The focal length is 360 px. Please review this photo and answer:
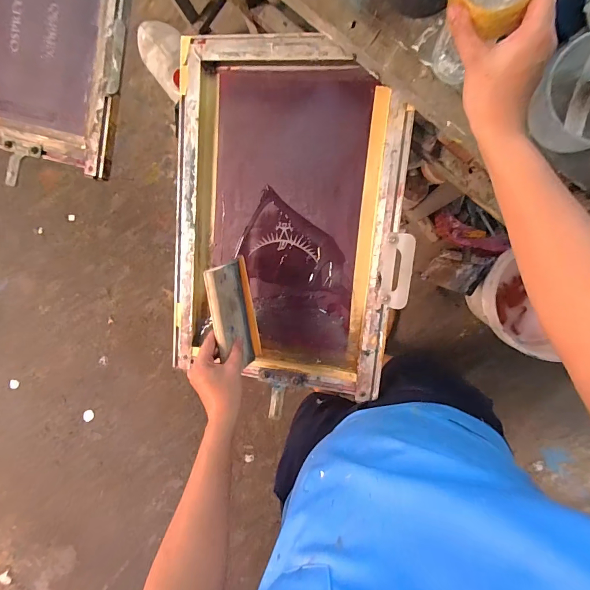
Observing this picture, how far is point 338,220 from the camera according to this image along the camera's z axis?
0.62 metres

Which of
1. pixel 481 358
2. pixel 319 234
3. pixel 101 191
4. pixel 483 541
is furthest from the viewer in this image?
pixel 101 191

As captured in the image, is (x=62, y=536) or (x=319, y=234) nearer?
(x=319, y=234)

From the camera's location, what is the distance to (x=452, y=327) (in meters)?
1.23

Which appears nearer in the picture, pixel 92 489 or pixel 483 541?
pixel 483 541

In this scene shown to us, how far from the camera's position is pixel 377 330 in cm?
61.9

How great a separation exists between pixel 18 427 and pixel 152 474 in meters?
0.61

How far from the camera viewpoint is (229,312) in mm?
574

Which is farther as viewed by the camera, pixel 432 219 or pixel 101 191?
pixel 101 191

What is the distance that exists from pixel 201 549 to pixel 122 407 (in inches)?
49.91

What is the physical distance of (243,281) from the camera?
63.6cm

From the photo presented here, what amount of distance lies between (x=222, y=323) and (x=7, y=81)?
633mm

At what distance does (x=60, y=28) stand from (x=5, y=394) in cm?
151.6

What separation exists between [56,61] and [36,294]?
3.770 ft

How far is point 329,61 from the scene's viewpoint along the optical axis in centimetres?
56.2

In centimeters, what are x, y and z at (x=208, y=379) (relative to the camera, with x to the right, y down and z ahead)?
(-12.4, 12.1, 52.3)

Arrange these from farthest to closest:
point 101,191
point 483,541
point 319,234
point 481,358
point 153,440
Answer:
point 153,440 > point 101,191 > point 481,358 > point 319,234 > point 483,541

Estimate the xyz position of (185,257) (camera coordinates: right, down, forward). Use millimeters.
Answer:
(-201, -70, 668)

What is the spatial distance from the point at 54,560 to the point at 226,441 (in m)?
1.68

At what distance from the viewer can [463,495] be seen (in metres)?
0.25

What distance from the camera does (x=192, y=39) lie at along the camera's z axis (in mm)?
589

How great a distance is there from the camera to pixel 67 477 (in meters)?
1.54

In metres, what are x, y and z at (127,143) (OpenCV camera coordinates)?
(-0.597, -0.544, 1.290)
